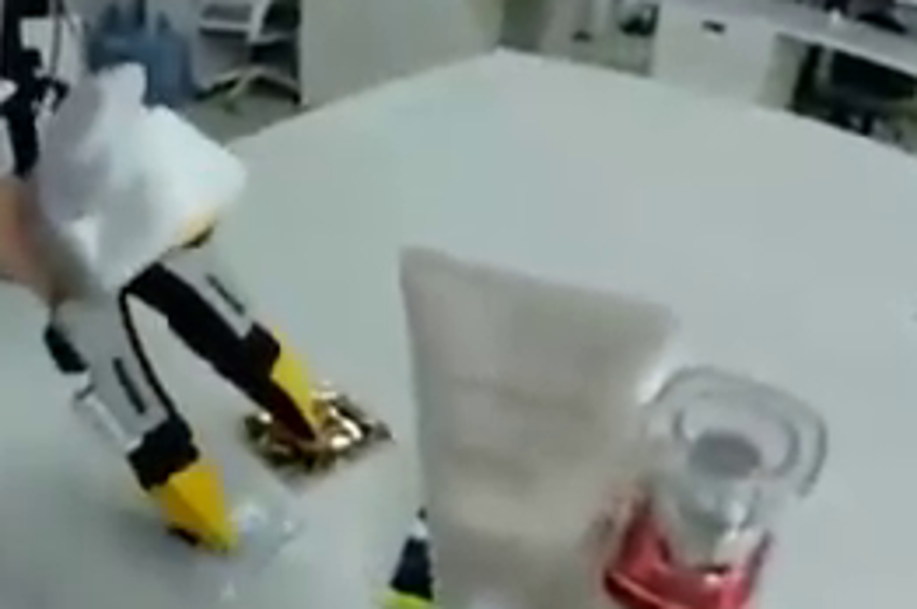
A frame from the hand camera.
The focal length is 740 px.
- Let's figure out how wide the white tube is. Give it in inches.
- 2.0 in
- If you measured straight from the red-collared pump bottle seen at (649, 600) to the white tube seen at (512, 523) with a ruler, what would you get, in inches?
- 1.5 in
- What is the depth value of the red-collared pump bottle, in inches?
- 6.5 in
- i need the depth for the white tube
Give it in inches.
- 7.1 in
